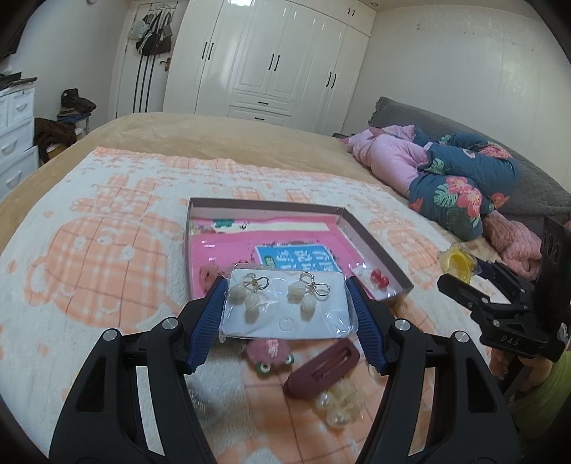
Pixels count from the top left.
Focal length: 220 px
Q: Which object lies further away from the lens, the pink fuzzy clip at pixel (268,353) or the brown box at pixel (378,257)? Reply in plain English.
A: The brown box is further.
Q: What's the z-distance of the dark red hair clip at pixel (321,367) from the camera? Report lengths in inches. Reply in plain English.
A: The dark red hair clip at pixel (321,367) sits about 6.8 inches away.
Q: Compute the depth of point (288,85) in camera coordinates. Report lengths in inches. Reply in plain English.
A: Approximately 90.3 inches.
